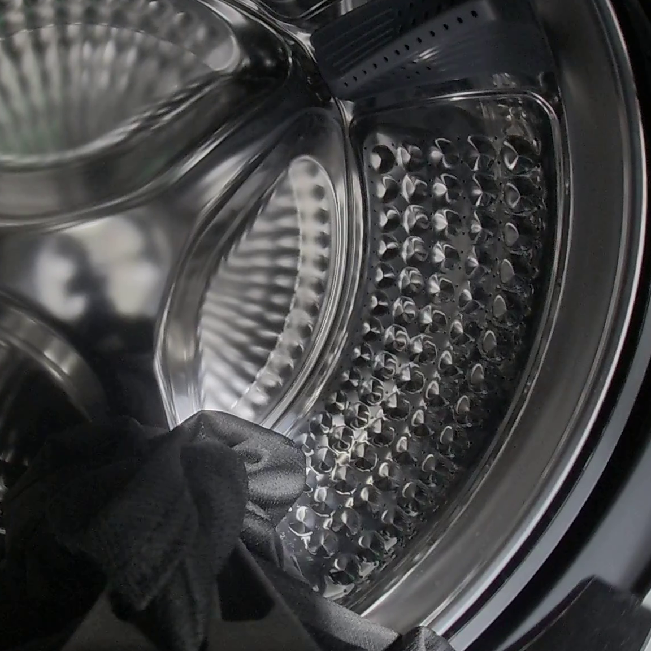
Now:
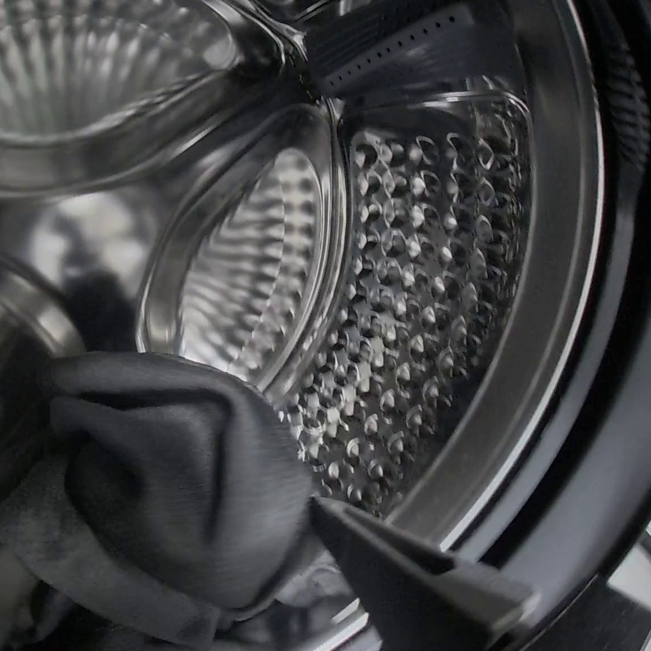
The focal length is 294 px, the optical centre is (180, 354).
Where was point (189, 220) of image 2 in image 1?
[206, 238]
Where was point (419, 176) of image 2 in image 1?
[439, 180]
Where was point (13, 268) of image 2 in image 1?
[17, 303]
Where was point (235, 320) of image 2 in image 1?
[250, 336]
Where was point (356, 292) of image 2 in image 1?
[378, 302]
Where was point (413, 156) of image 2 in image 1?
[433, 159]
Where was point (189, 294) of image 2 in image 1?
[204, 312]
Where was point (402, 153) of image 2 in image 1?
[420, 155]
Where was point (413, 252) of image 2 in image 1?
[437, 259]
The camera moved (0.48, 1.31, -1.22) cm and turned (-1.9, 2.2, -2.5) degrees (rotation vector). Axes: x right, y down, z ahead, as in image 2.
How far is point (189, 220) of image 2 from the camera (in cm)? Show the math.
Same point in image 1: (206, 238)
Lens distortion: too large to triangulate
Depth by eye ≈ 18.9 cm
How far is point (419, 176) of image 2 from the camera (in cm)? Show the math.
Same point in image 1: (439, 180)
Lens distortion: too large to triangulate
Depth by eye ≈ 16.7 cm
